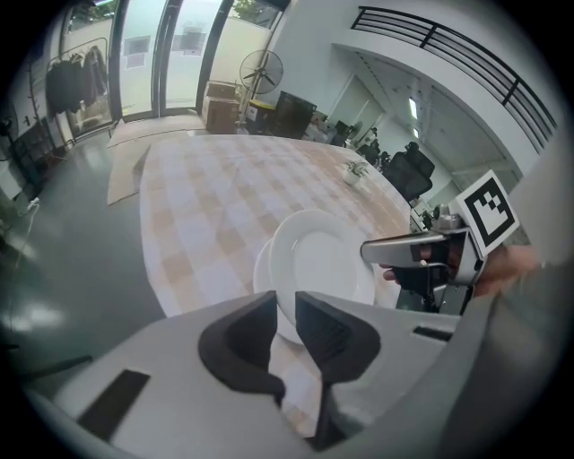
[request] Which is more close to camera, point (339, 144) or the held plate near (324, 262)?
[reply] the held plate near (324, 262)
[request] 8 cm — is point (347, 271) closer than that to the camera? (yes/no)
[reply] no
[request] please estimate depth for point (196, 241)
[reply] 15.0 cm
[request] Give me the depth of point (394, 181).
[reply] 116.3 cm
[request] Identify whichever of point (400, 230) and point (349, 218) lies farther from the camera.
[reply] point (400, 230)
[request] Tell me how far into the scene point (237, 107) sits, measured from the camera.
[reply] 162.7 cm
